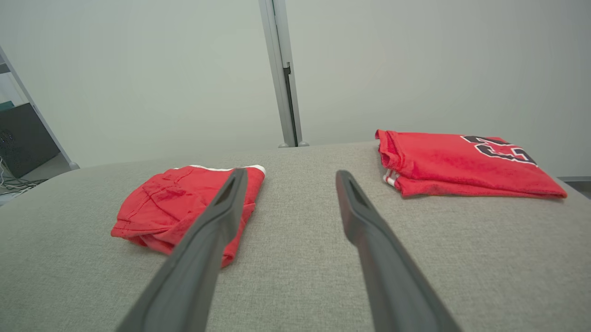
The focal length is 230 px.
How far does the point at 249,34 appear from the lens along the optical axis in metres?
0.646

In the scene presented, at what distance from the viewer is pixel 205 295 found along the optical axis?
6.4 cm

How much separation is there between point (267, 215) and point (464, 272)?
21.5 cm

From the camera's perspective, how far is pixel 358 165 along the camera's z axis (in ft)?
1.240

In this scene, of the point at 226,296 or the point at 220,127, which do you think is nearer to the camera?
the point at 226,296

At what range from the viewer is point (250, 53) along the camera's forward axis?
0.671 meters

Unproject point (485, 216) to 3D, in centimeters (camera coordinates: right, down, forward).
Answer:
(21.7, 6.0, 25.0)

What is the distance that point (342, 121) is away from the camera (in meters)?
0.737

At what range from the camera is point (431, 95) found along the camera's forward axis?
659 mm

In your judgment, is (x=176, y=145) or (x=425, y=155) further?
(x=176, y=145)

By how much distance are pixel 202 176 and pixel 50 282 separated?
0.707 ft

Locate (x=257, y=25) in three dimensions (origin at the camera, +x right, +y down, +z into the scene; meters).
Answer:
(-0.104, -0.391, 0.632)

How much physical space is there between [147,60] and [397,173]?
2.699 ft

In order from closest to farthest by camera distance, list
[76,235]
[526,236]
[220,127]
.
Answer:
[526,236], [76,235], [220,127]

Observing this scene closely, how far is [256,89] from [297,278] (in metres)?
0.627

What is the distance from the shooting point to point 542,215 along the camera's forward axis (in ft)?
0.789

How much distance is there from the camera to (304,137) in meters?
0.786

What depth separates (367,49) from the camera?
62.5cm

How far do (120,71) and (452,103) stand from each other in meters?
1.076

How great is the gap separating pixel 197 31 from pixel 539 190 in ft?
2.711

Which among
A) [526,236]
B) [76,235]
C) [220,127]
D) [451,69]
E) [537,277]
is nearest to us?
[537,277]

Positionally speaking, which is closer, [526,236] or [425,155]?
[526,236]

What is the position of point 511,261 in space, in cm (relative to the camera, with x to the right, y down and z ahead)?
(20.3, 9.2, 20.1)
